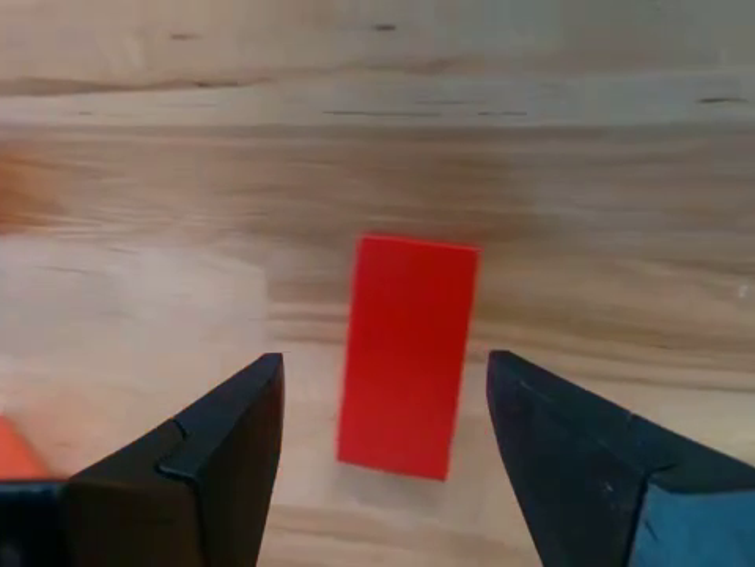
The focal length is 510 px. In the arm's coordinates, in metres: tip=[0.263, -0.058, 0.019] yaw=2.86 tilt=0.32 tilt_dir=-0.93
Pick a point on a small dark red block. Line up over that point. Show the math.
Small dark red block: at (411, 355)
Where the gripper would land: (404, 349)
Error right in the image ≈ 0.002 m
Error up in the image ≈ -0.002 m
Image right, in the arm's axes = (cos(yaw), sin(yaw)) = (cos(2.86), sin(2.86)) = (-0.961, 0.278)
Image up, in the arm's axes = (-sin(yaw), cos(yaw)) = (-0.278, -0.961)
Move = error right × image right + error up × image up = 0.002 × (-0.961, 0.278) + (-0.002) × (-0.278, -0.961) = (-0.001, 0.002) m
New position = tip + move = (0.263, -0.058) + (-0.001, 0.002) = (0.262, -0.056) m
Length of the move = √((-0.001)² + 0.002²) = 0.002 m
Lined up already (within 0.02 m)? 0.002 < 0.02, so yes
